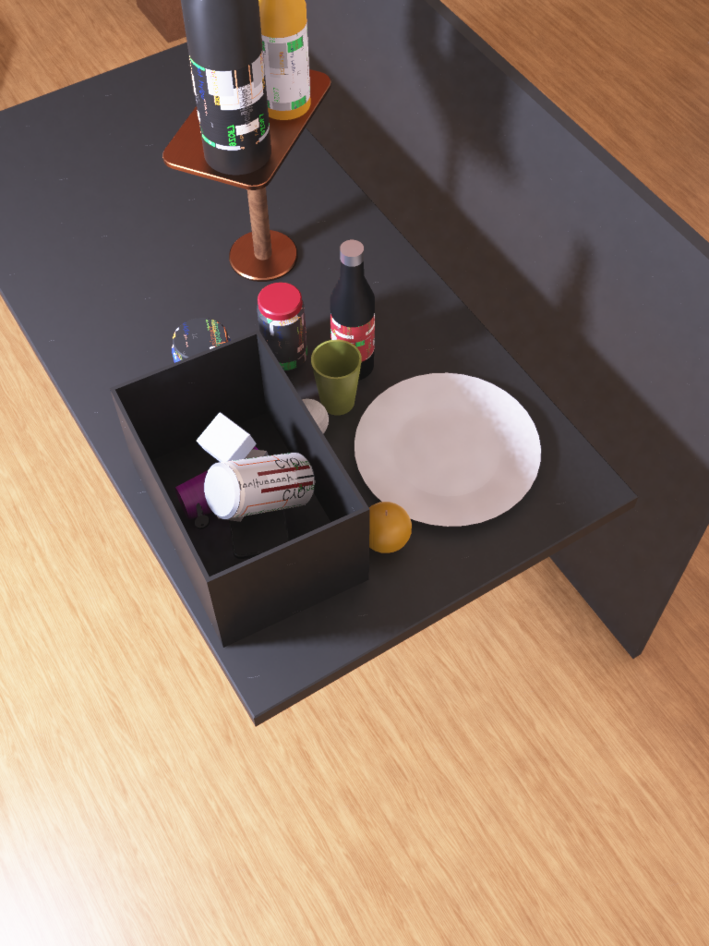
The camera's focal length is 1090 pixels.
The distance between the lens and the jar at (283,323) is 1.47 m.
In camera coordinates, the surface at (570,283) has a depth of 1.68 m.
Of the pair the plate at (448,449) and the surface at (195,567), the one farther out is the plate at (448,449).
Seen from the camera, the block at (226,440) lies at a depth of 1.32 m.
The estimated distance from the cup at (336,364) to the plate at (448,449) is 0.19 m.
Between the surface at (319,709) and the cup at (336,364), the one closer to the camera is the cup at (336,364).
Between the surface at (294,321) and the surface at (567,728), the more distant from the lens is the surface at (567,728).
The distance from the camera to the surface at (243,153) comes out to 1.38 m.
